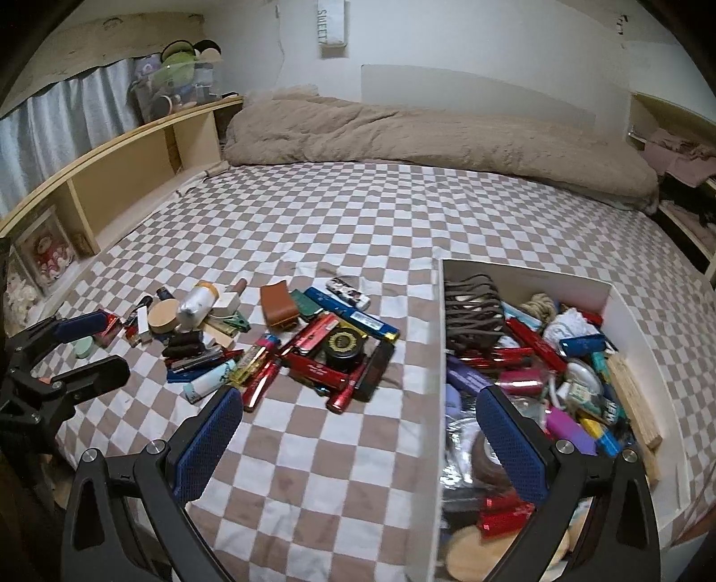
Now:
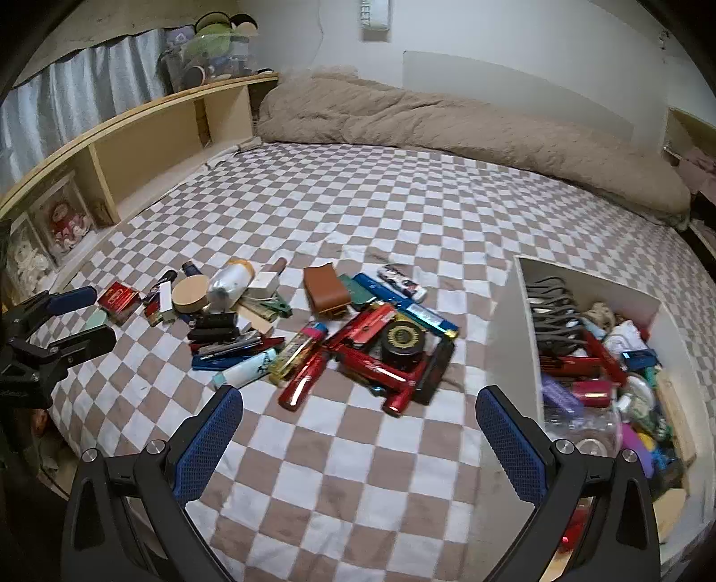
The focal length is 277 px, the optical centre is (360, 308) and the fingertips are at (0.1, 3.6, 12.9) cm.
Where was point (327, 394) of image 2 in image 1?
[278, 396]
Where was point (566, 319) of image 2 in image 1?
[489, 313]
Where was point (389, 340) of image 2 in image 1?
[330, 346]
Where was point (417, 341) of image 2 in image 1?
[355, 345]
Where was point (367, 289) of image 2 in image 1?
[315, 301]
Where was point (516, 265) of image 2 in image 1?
[440, 267]
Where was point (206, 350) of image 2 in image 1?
[177, 365]
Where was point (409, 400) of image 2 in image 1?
[350, 398]
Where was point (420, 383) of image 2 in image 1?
[358, 382]
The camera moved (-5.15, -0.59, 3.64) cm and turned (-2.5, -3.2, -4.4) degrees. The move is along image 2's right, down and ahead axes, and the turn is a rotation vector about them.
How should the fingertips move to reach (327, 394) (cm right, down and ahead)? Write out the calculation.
Same point in image 1: (278, 396)
Lens distortion: too large to triangulate
Estimated depth ≈ 27.5 cm
Right of the camera ≈ -3.5 cm
Down from the camera ≈ 8.9 cm
From the fingertips = (right, down, depth) - fingertips = (-3.5, 8.9, 27.5) - (0.1, 3.6, 12.9) = (-3.6, 5.3, 14.6) cm
If I closed now, would that point be between the fingertips? no
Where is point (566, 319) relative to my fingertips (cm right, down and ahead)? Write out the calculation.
Same point in image 1: (489, 313)
Lens distortion: too large to triangulate
Estimated depth ≈ 18.8 cm
Right of the camera ≈ 17.5 cm
Down from the camera ≈ 1.0 cm
From the fingertips = (right, down, depth) - fingertips = (17.5, 1.0, 18.8) - (0.1, 3.6, 12.9) = (17.4, -2.6, 5.9) cm
If I closed now, would that point be between the fingertips? no
